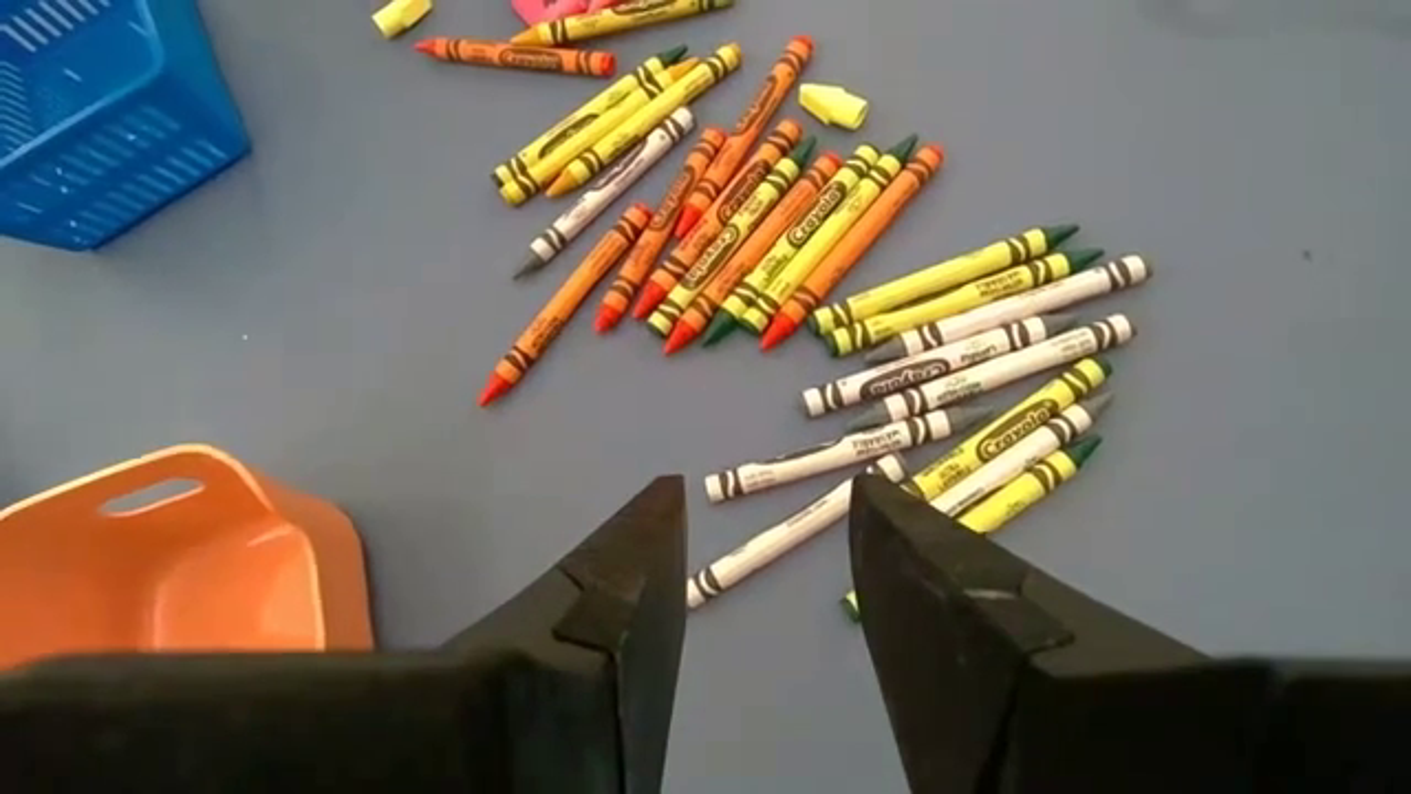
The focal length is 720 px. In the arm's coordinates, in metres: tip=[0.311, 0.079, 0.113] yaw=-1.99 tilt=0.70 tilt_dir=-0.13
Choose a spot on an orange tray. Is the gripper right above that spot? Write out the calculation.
Orange tray: pixel (217, 570)
Where the gripper would land: (833, 570)
Error right in the picture ≈ -0.213 m
Error up in the picture ≈ 0.002 m
Picture right, in the arm's axes = (cos(yaw), sin(yaw)) = (cos(-1.99), sin(-1.99)) = (-0.407, -0.913)
Picture up, in the arm's axes = (-sin(yaw), cos(yaw)) = (0.913, -0.407)
Move = error right × picture right + error up × picture up = -0.213 × (-0.407, -0.913) + 0.002 × (0.913, -0.407) = (0.089, 0.194) m
Target = tip + move = (0.311, 0.079) + (0.089, 0.194) = (0.400, 0.273) m
Length of the move = √(0.089² + 0.194²) = 0.213 m
Lined up (within 0.02 m)? 0.213 ≥ 0.02, so no
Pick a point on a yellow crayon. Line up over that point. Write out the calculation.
Yellow crayon: pixel (708, 73)
Where the gripper would land: (833, 570)
Error right in the picture ≈ -0.037 m
Error up in the picture ≈ 0.183 m
Picture right, in the arm's axes = (cos(yaw), sin(yaw)) = (cos(-1.99), sin(-1.99)) = (-0.407, -0.913)
Picture up, in the arm's axes = (-sin(yaw), cos(yaw)) = (0.913, -0.407)
Move = error right × picture right + error up × picture up = -0.037 × (-0.407, -0.913) + 0.183 × (0.913, -0.407) = (0.182, -0.041) m
Target = tip + move = (0.311, 0.079) + (0.182, -0.041) = (0.493, 0.038) m
Length of the move = √(0.182² + (-0.041)²) = 0.187 m
Lined up before the move (within 0.02 m)? 0.187 ≥ 0.02, so no
